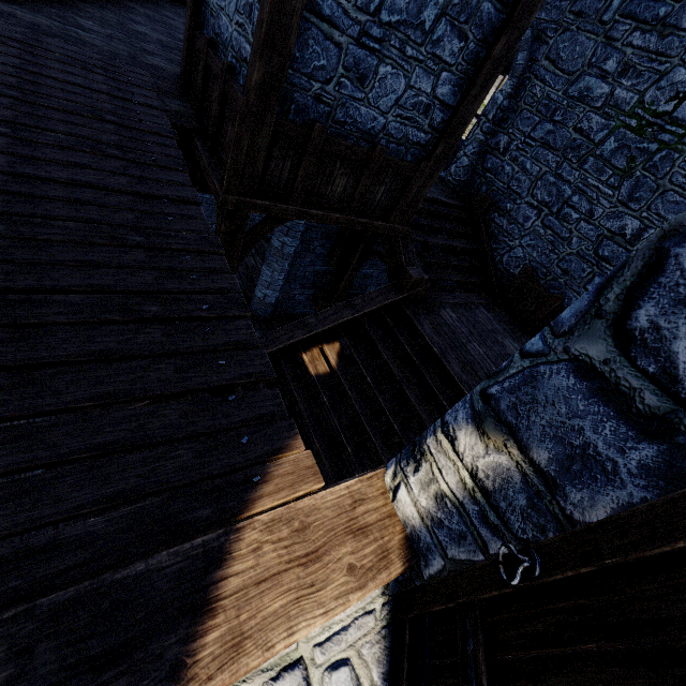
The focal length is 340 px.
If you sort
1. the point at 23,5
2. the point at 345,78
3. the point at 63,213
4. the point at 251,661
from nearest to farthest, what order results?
the point at 251,661 → the point at 63,213 → the point at 345,78 → the point at 23,5

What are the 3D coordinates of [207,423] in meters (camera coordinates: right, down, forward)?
(-0.80, 0.48, 2.03)

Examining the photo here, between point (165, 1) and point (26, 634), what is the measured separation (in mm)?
15123

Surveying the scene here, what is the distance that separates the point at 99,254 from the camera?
2545 millimetres

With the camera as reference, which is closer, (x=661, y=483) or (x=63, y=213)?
(x=661, y=483)

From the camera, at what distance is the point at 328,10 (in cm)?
352

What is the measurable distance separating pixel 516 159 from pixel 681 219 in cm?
833

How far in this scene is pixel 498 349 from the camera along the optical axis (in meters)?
6.75

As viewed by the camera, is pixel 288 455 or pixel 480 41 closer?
pixel 288 455

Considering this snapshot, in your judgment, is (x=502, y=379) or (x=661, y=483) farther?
(x=502, y=379)

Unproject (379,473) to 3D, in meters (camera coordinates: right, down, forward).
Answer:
(0.25, 0.87, 2.28)

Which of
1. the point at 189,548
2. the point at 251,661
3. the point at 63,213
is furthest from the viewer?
the point at 63,213

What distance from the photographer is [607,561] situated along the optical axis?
106 centimetres

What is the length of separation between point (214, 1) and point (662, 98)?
24.2ft

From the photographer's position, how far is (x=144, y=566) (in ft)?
4.86

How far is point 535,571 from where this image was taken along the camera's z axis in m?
1.25

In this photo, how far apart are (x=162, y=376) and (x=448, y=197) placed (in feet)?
27.2

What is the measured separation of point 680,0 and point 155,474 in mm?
9799

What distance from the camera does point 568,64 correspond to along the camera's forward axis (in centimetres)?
693

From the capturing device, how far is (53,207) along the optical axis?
2.66 meters

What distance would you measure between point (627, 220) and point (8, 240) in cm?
868

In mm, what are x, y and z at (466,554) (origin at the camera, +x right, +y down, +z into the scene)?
(628, 1074, 1740)

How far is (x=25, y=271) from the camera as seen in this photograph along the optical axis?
86.4 inches
